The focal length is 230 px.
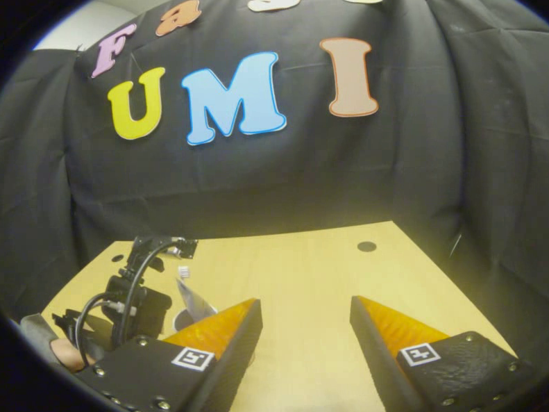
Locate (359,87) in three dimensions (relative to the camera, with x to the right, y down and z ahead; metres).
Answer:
(0.225, -0.379, 0.511)

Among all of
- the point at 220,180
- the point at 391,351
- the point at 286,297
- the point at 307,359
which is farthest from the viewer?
the point at 220,180

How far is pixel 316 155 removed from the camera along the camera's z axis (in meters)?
0.623

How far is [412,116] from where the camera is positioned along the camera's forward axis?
50.5 cm

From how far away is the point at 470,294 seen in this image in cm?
46.1

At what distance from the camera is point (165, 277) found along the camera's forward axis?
50.4 cm

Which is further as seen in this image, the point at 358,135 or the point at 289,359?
the point at 358,135

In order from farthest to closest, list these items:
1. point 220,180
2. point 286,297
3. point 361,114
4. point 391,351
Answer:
point 220,180, point 361,114, point 286,297, point 391,351

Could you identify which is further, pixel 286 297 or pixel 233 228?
pixel 233 228

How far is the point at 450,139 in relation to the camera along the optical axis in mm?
486

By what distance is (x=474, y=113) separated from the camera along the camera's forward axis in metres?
0.385

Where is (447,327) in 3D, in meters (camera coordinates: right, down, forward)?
(0.261, 0.221, 0.219)

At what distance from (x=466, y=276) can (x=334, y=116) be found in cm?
73.6

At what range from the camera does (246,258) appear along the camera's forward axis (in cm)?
56.6

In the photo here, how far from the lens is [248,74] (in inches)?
22.59

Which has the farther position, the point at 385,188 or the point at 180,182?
the point at 180,182

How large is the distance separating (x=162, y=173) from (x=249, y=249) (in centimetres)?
46.5

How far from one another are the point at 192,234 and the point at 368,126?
0.738 meters

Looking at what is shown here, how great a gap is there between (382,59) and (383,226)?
597 mm

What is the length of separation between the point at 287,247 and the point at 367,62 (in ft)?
2.161

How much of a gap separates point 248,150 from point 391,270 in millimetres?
544

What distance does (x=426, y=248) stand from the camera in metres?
0.630

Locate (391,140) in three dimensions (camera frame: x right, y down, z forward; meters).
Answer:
(0.335, -0.220, 0.561)
